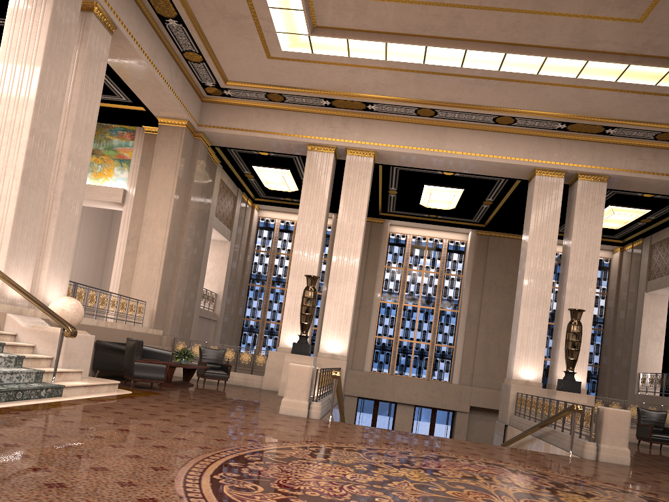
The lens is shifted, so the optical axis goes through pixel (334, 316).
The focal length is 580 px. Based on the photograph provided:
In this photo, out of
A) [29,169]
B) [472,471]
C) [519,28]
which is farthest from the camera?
[519,28]

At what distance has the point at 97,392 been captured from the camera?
8331 millimetres

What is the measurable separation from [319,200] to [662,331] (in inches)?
471

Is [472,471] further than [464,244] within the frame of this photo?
No

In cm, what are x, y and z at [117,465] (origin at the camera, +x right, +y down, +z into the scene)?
(-153, 105, 407)

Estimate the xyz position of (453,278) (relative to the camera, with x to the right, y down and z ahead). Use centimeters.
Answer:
(447, -146, 2160)

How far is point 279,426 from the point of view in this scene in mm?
7471

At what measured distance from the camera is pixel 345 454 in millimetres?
5998

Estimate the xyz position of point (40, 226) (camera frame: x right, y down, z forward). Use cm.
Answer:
(-463, -142, 905)

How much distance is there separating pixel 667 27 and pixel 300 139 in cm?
816

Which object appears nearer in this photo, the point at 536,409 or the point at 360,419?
the point at 536,409

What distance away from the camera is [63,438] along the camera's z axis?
4740 mm

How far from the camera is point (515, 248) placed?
68.4 feet

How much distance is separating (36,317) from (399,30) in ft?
27.6

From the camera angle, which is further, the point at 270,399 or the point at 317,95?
the point at 317,95

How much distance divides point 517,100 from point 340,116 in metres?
4.33

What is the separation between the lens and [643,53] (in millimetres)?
10833

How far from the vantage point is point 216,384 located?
45.0 ft

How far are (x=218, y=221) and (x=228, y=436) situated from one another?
13092 millimetres

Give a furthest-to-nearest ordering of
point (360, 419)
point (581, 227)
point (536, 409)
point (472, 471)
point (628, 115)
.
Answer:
point (360, 419), point (581, 227), point (628, 115), point (536, 409), point (472, 471)

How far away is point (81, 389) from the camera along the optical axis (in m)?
7.88

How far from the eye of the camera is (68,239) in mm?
9894

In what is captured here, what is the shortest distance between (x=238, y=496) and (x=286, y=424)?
406 cm
